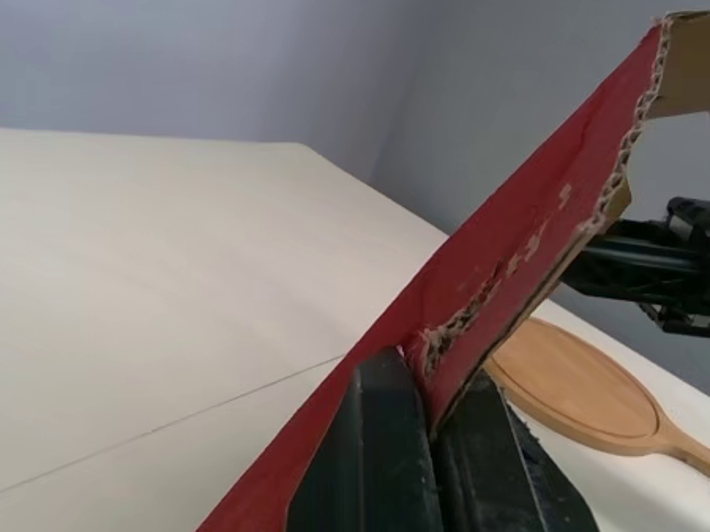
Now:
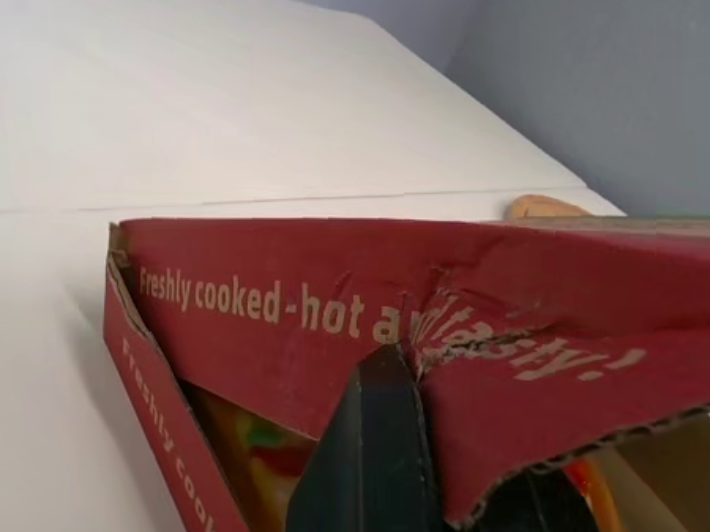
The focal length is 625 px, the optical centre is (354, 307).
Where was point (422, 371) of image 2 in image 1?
on the gripper
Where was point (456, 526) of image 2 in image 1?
on the gripper
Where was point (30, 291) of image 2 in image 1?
out of view
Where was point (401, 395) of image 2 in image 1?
on the gripper
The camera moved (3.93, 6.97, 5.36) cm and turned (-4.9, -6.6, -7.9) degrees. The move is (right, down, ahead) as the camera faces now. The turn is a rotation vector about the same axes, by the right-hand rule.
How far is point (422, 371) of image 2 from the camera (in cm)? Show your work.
In image 1: it moves with the camera, so can't triangulate
Depth: about 8.0 cm
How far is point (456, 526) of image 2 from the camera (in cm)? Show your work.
In image 1: it moves with the camera, so can't triangulate
Depth: about 6.1 cm
